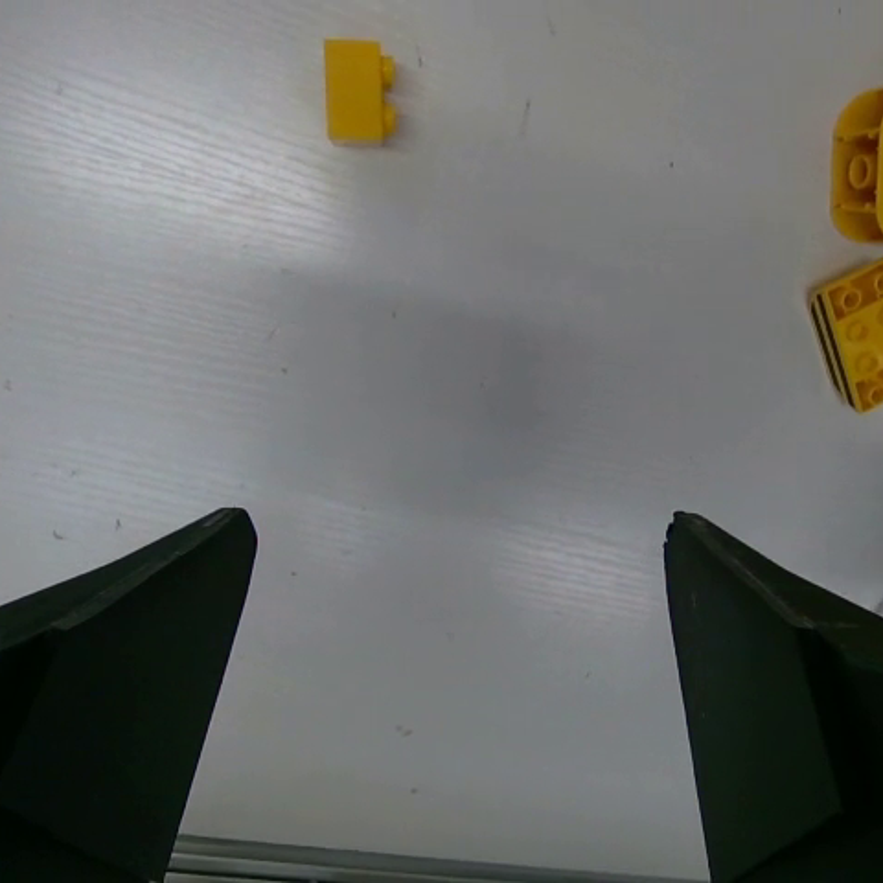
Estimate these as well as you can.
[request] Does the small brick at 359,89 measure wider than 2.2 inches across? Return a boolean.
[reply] False
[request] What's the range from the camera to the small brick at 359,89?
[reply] Roughly 24.7 centimetres.
